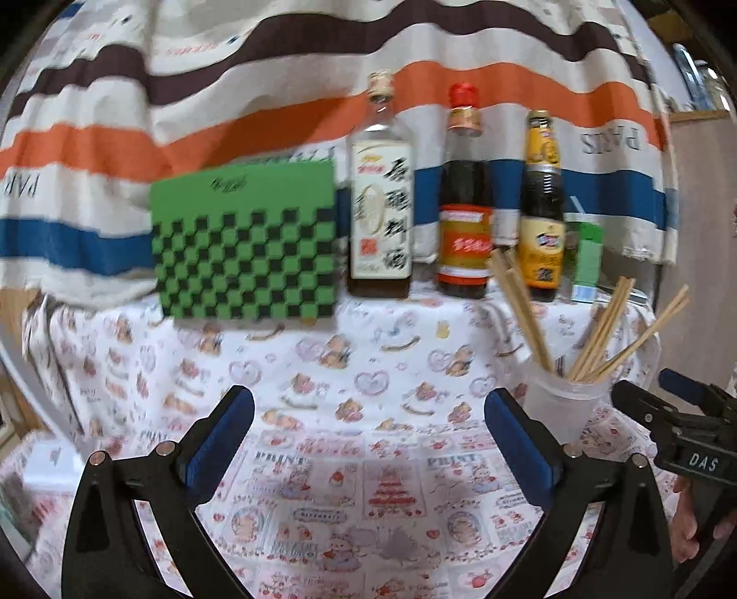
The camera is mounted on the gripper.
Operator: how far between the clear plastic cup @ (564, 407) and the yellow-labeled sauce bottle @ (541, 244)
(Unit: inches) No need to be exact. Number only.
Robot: 7
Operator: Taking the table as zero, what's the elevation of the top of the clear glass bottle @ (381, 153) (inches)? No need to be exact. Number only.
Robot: 15
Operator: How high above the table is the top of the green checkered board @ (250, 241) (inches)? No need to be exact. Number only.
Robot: 10
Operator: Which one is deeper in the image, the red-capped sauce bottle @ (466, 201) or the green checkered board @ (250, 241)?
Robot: red-capped sauce bottle
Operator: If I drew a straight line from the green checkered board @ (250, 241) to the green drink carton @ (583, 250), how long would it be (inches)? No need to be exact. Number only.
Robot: 15
